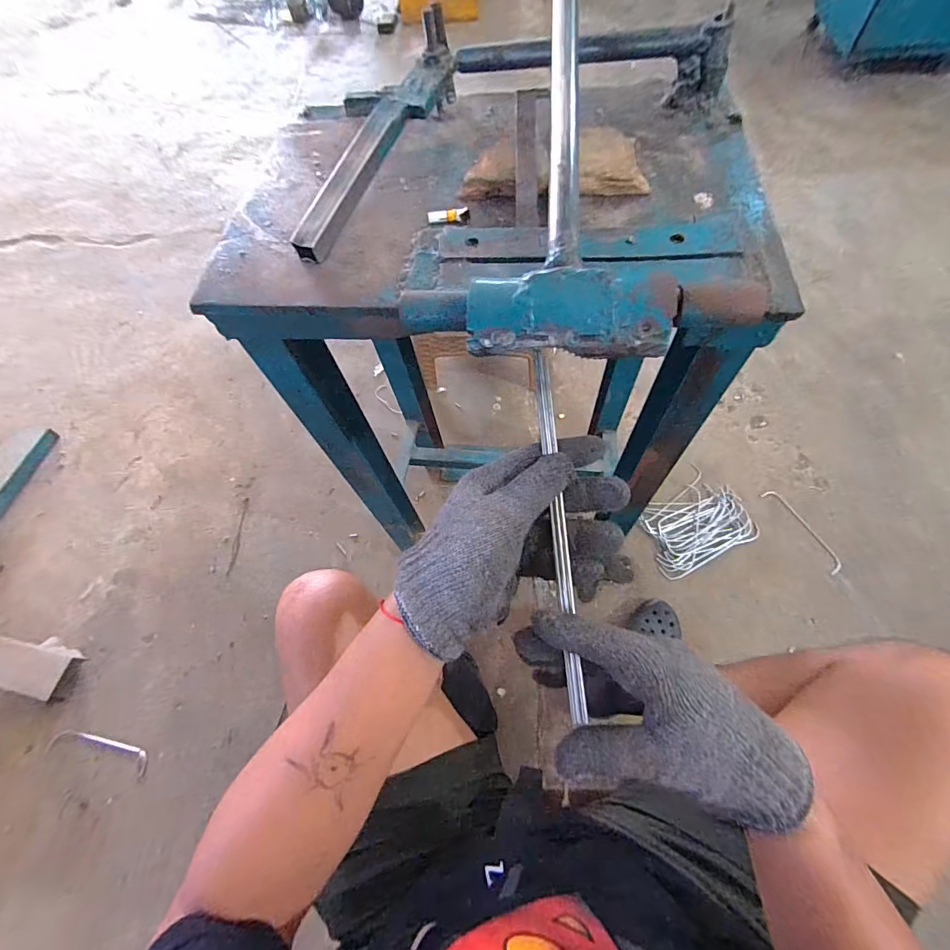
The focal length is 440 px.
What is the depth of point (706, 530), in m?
0.943
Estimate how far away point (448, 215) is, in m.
0.337
